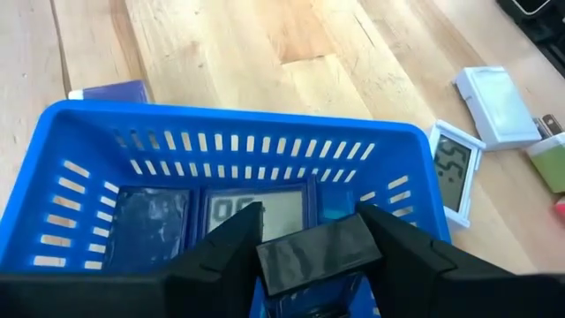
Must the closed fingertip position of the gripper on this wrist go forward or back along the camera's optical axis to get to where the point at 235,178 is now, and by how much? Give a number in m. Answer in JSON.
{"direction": "forward", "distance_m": 0.036}

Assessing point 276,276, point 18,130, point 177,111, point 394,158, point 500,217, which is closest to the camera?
point 276,276

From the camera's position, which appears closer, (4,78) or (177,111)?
(177,111)

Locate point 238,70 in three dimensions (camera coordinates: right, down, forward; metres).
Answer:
(-0.032, -0.062, 0.194)

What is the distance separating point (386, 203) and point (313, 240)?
69 millimetres

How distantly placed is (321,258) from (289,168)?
2.73 inches

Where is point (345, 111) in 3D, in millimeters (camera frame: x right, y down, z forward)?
(41, -34, 194)

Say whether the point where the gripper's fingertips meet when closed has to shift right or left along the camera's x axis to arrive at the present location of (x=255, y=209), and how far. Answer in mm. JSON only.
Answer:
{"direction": "left", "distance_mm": 20}

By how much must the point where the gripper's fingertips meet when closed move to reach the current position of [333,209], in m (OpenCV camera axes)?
(0.017, 0.008, 0.053)

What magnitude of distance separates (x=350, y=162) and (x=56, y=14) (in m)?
0.21

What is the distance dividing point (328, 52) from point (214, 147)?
0.433ft

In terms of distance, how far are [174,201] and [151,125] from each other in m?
0.04

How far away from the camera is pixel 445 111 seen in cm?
20.8

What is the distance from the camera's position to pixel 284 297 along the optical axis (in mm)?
78

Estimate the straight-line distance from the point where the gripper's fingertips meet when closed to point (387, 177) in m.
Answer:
0.05

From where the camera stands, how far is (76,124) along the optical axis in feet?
0.36

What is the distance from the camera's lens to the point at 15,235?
87mm

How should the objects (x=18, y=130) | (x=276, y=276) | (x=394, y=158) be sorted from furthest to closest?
(x=18, y=130), (x=394, y=158), (x=276, y=276)

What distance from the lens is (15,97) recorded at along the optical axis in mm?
162

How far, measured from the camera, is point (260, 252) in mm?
80

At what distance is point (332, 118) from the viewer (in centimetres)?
12.0

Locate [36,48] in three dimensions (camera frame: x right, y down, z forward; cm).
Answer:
(-15.5, -7.1, 17.7)

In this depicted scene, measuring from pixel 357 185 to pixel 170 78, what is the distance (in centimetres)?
13.4

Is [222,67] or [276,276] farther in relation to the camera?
[222,67]

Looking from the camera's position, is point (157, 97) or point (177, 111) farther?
point (157, 97)

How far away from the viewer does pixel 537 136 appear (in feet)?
0.62

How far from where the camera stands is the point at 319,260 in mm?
79
